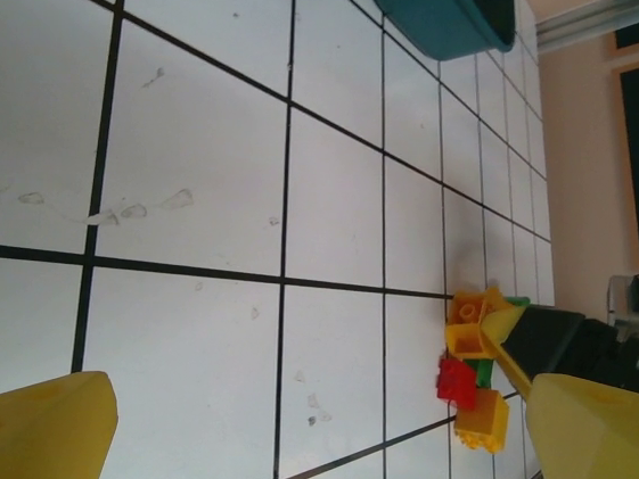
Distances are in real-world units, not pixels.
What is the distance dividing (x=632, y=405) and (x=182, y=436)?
160 mm

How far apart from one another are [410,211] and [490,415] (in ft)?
0.587

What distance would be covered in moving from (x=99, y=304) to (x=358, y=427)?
7.01 inches

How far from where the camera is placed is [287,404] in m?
0.230

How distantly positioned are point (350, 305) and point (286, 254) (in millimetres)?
64

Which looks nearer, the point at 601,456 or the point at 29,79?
the point at 601,456

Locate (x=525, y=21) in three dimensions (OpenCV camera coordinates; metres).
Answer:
(0.331, -0.351, 0.714)

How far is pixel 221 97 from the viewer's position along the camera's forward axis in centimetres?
21.4

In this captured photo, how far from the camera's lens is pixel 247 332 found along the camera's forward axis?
0.214 metres

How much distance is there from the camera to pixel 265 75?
9.40 inches

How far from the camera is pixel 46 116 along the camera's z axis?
6.00 inches

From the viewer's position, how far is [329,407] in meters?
0.255

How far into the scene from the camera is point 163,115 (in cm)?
18.8

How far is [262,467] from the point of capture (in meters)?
0.214

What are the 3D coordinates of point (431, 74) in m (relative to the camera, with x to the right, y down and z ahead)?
(0.101, -0.150, 0.405)

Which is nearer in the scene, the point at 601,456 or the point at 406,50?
the point at 601,456

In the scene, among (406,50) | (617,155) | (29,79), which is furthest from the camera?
(617,155)

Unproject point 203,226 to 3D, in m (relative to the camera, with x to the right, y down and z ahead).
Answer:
(-0.052, -0.006, 0.199)

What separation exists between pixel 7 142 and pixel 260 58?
0.437 feet

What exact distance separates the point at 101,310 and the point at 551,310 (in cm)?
29.4

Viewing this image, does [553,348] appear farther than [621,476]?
Yes

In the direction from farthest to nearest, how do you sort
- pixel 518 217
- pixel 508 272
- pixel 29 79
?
pixel 518 217 > pixel 508 272 > pixel 29 79

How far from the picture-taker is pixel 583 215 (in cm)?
71.9
